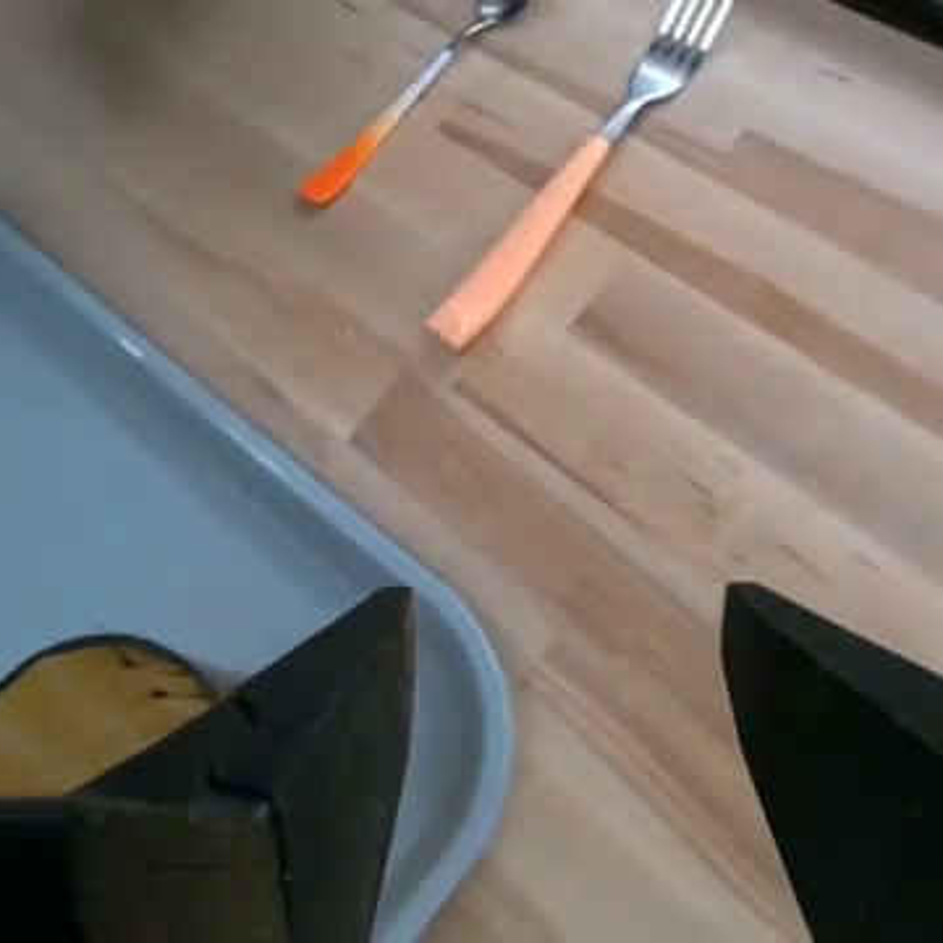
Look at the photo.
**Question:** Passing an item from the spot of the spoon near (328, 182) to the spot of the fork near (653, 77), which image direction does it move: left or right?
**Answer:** right

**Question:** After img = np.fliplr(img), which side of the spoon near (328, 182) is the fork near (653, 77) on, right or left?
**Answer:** left

